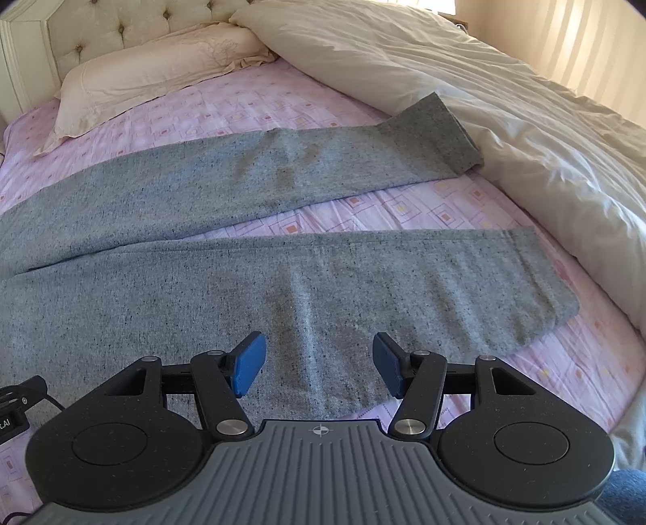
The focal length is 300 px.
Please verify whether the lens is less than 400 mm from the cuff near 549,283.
yes
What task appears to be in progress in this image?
The gripper appears to be positioned to handle, and possibly fold, a pair of grey trousers on a bed.
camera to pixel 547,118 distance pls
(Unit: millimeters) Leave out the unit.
437
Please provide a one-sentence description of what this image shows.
A pair of grey trousers lies spread out on a bed with a pink patterned sheet, a pale pillow and a cream duvet, while a black and grey gripper with blue-tipped fingers is visible in the foreground.
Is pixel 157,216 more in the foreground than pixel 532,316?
no
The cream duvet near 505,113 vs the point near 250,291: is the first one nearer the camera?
no
